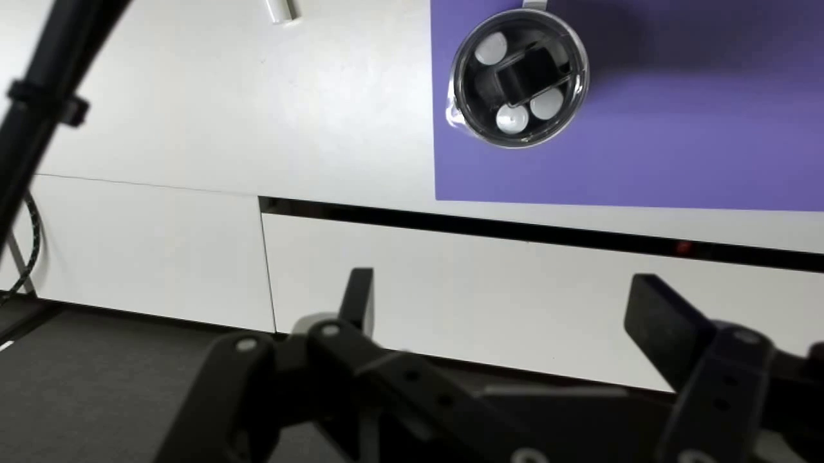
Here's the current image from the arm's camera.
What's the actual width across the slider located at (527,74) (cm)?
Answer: 2.4 cm
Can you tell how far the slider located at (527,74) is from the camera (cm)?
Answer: 29.6 cm
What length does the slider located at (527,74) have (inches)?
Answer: 1.4 in
